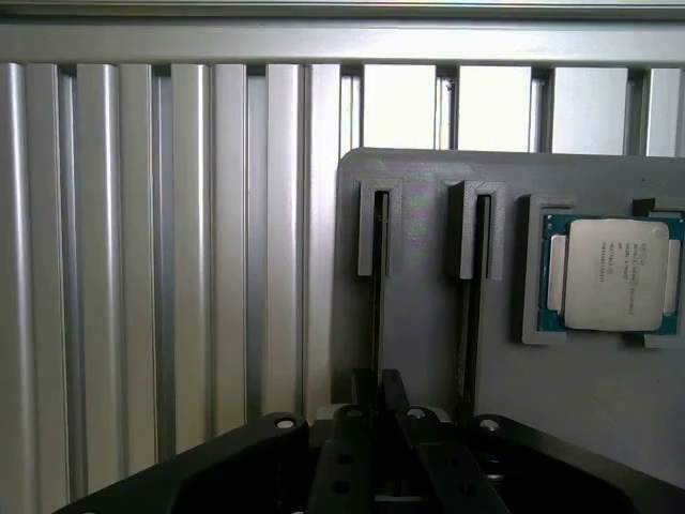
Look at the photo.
1. What's the depth of pixel (442, 177) in this frame?
Approx. 16.8 cm
2. Now determine: pixel (577, 254) or pixel (91, 289), which is farther from the camera?
Pixel (91, 289)
3. Between pixel (91, 289) and pixel (577, 254), how far is it?
Approx. 19.8 cm
4. What's the range from the camera to pixel (248, 262)?
Approx. 18.1 cm
5. How far away from the viewer does pixel (460, 102) sit?
Approx. 17.5 cm
